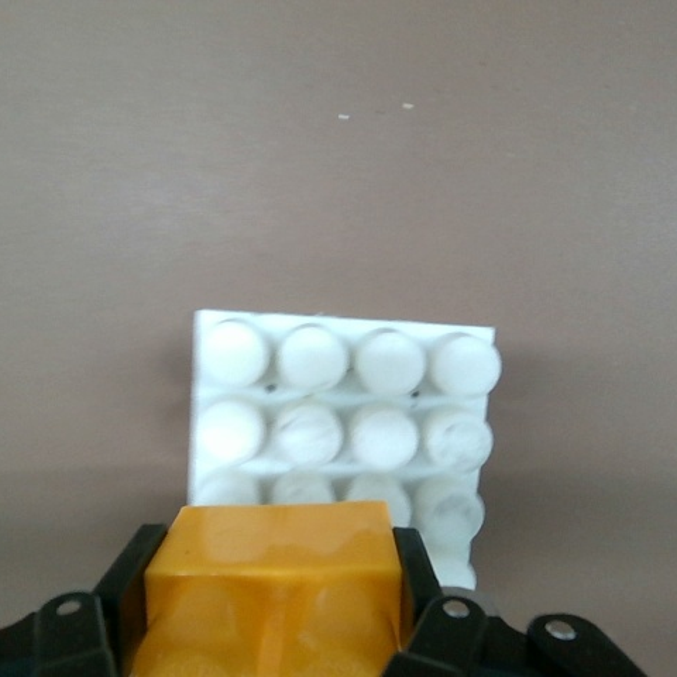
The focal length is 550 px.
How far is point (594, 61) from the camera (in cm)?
22.1
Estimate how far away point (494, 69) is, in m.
0.218
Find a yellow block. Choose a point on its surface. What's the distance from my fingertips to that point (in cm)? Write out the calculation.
Where the fingertips would meet: at (278, 551), depth ≈ 16.4 cm
Yellow block: at (263, 591), depth ≈ 12.6 cm
Forward = object depth − fingertip depth = 12.6 − 16.4 = -3.8 cm
Right of the fingertips ≈ -0.1 cm
Down from the fingertips ≈ -0.5 cm
Straight-line distance = √(forward² + right² + down²) = √((-3.8)² + (-0.1)² + (-0.5)²) = 3.8 cm
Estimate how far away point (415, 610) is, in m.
0.118
